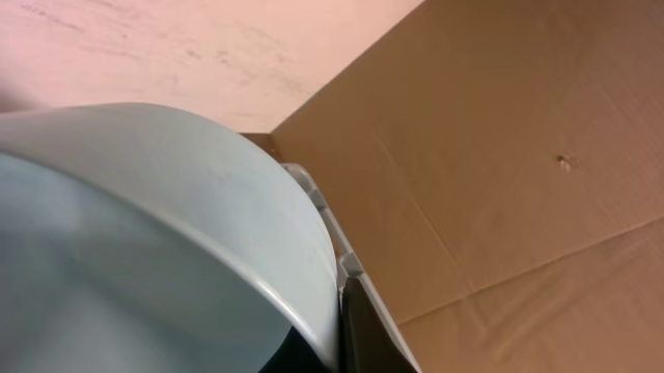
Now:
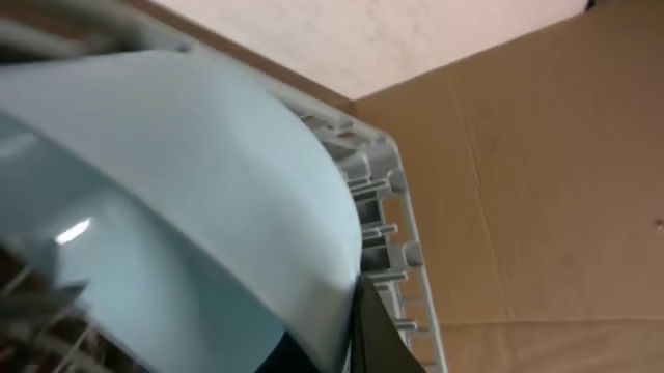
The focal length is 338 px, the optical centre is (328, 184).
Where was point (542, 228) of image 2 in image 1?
[467, 197]
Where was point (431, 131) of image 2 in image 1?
[343, 140]
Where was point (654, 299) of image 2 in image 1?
[579, 229]
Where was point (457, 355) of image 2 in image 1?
[439, 342]
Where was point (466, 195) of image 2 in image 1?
[393, 188]
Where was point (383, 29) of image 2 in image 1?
[249, 70]
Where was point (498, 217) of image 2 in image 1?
[427, 199]
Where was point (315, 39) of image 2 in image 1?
[188, 101]
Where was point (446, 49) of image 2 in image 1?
[325, 64]
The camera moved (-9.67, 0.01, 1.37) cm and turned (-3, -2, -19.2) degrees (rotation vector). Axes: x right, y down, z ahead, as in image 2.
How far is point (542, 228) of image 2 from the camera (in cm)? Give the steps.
In image 1: (467, 197)
Lens distortion: small
With the camera's turn undone = (467, 197) rotated by (3, 2, 19.2) degrees = (471, 227)
Parallax in x = 471 - 542 = -71 px
Pixels from centre = 471 - 328 = 143 px
Depth = (focal length * move right - pixels from centre * move ahead) / parallax = (338 * (-9.67) - 143 * 1.37) / (-71) = (-3268.46 - 195.91) / (-71) = -3464.37 / (-71) = 48.8 cm
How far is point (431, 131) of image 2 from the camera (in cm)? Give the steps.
In image 1: (343, 140)
Lens distortion: small
With the camera's turn undone = (343, 140) rotated by (3, 2, 19.2) degrees = (372, 131)
Parallax in x = 372 - 431 = -59 px
Pixels from centre = 372 - 328 = 44 px
Depth = (focal length * move right - pixels from centre * move ahead) / parallax = (338 * (-9.67) - 44 * 1.37) / (-59) = (-3268.46 - 60.28) / (-59) = -3328.74 / (-59) = 56.4 cm
